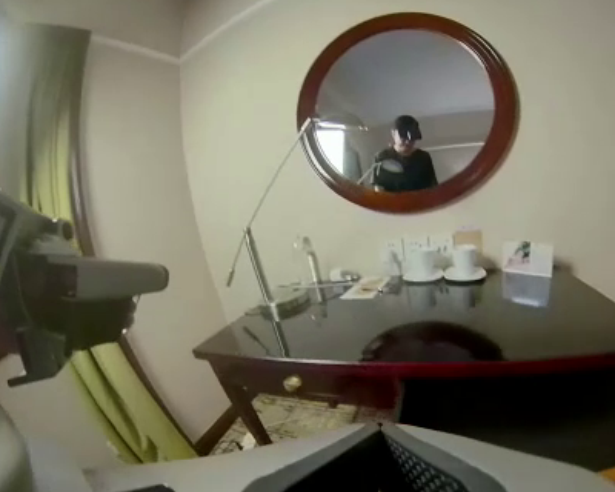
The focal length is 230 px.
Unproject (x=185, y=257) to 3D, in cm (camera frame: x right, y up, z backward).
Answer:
(-66.5, -4.0, -127.7)

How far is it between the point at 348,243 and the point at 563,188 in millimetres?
838

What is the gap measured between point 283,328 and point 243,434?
101.5 centimetres

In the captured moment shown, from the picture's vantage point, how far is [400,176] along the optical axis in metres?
0.80

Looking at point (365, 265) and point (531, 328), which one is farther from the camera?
point (365, 265)

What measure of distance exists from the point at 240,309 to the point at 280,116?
1004 millimetres

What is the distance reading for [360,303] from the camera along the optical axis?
0.65m

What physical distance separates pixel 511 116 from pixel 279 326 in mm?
1008

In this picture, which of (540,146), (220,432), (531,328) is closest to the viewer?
(531,328)

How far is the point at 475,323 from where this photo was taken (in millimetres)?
374

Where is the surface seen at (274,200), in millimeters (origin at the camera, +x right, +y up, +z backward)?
(-149, 203, -1096)

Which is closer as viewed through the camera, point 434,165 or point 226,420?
point 434,165

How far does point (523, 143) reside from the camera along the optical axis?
571mm

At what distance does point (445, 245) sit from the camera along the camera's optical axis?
751 millimetres

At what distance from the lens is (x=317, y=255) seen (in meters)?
1.03

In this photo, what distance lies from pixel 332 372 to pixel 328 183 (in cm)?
72.6

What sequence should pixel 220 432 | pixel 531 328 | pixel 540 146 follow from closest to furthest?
pixel 531 328 → pixel 540 146 → pixel 220 432

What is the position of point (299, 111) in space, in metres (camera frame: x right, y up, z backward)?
(-0.054, 0.549, -0.954)

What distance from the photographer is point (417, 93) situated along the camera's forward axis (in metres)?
0.74

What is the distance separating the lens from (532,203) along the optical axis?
1.875ft

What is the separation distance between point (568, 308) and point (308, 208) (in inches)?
37.51

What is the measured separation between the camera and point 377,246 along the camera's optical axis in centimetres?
88.8
